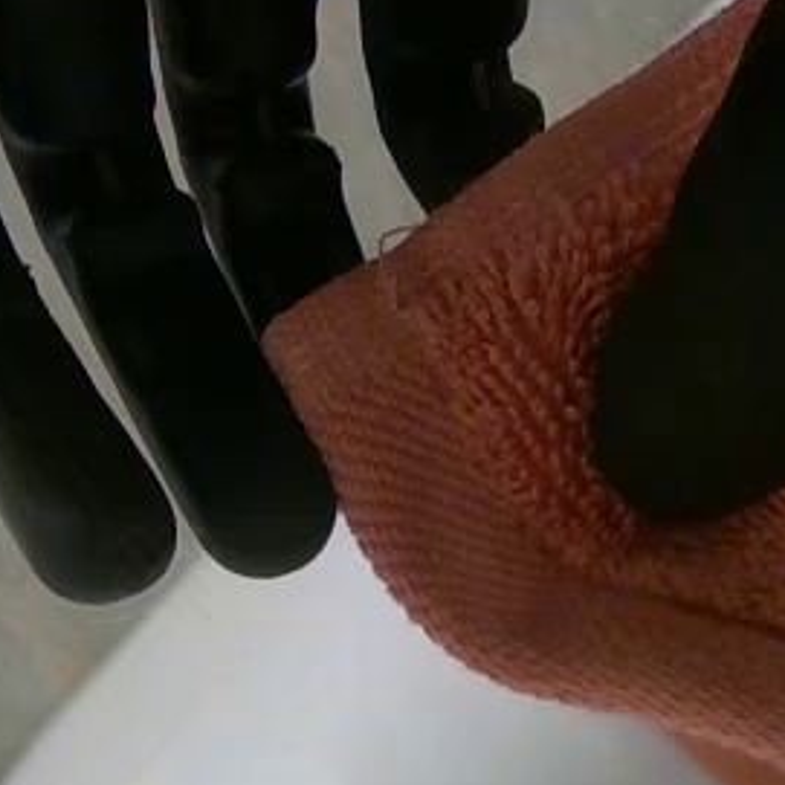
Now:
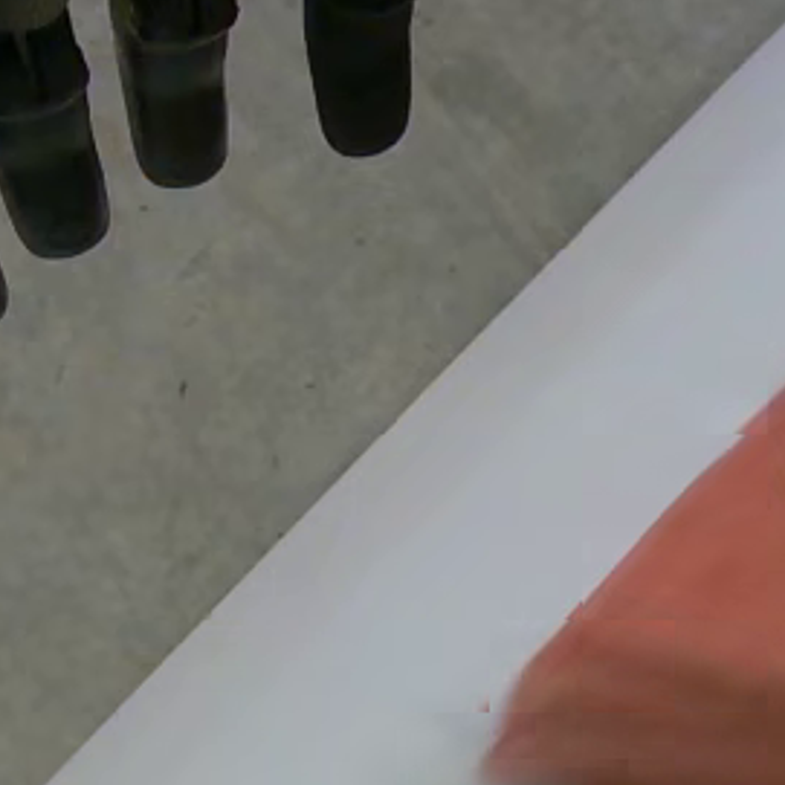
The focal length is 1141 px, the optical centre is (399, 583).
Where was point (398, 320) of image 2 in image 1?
[552, 41]
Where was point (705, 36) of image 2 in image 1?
out of view
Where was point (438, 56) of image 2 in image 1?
out of view
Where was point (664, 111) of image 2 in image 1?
out of view
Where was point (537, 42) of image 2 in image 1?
out of view
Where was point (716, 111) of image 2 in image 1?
out of view
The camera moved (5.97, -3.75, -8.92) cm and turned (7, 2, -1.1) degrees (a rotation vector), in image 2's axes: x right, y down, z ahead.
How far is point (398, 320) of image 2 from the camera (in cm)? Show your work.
Match in image 1: (552, 41)
Lens distortion: small
Without the rotation = (552, 41) rotated by (-7, -2, 1.1) degrees = (514, 207)
Disparity in x = 514 - 398 = 116 px
Pixels from centre = 514 - 399 = 115 px
Depth = (focal length * move right - pixels from centre * move ahead) / disparity = (1141 * 5.97 - 115 * (-8.92)) / 116 = (6811.77 - (-1025.8)) / 116 = 7837.57 / 116 = 67.6 cm
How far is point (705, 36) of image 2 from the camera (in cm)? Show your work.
Match in image 1: out of view, so can't triangulate
Depth by eye ≈ 68.6 cm
